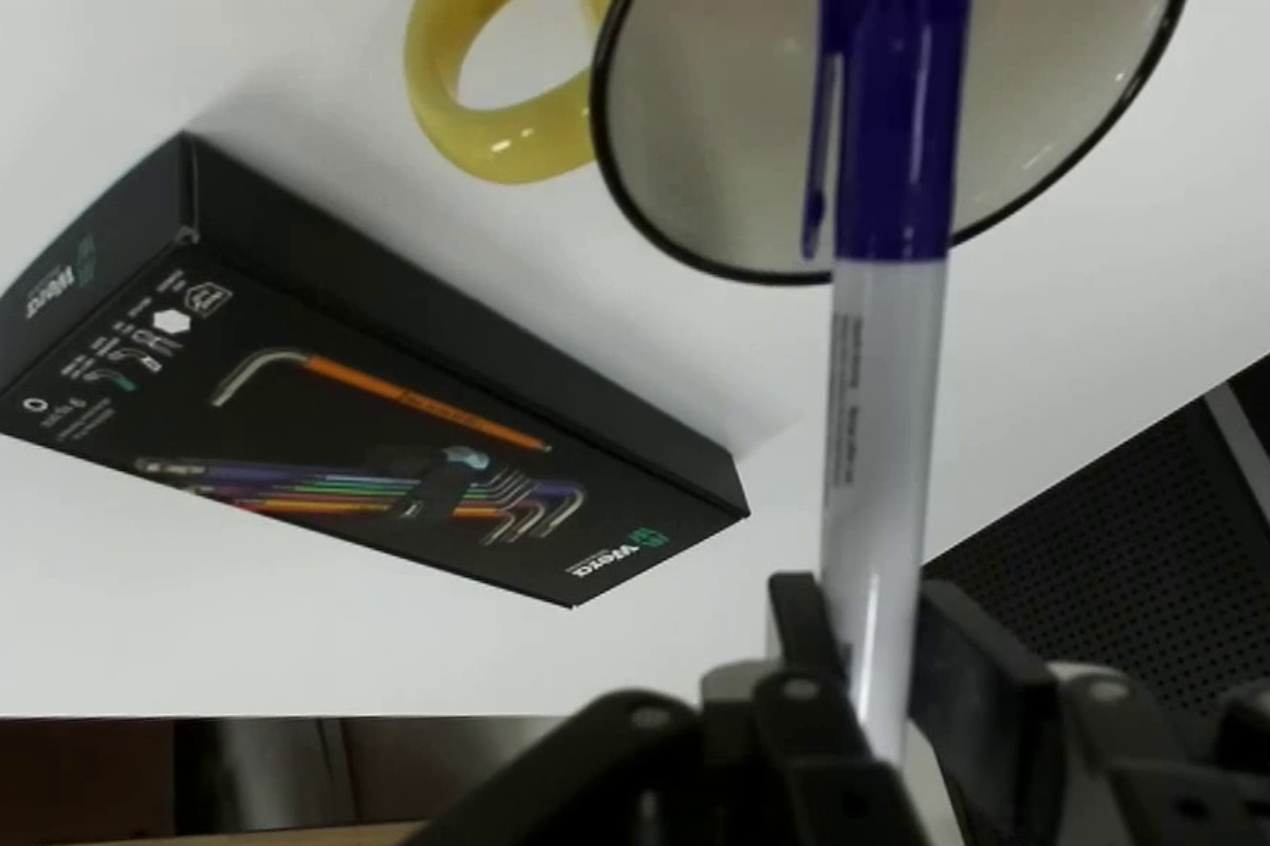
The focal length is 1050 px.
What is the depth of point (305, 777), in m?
1.668
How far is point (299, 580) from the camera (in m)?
0.453
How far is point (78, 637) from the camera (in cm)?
45.6
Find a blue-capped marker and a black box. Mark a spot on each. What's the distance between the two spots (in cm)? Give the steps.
Blue-capped marker: at (907, 45), depth ≈ 13.0 cm
Black box: at (224, 349), depth ≈ 27.0 cm
Gap across the image ≈ 14.6 cm
Depth gap = 27.0 − 13.0 = 14.0 cm
Straight-line distance = √(gap across the image² + depth gap²) = √(14.6² + 14.0²) = 20.2 cm
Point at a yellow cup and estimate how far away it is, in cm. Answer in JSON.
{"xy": [525, 141], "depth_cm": 18.2}
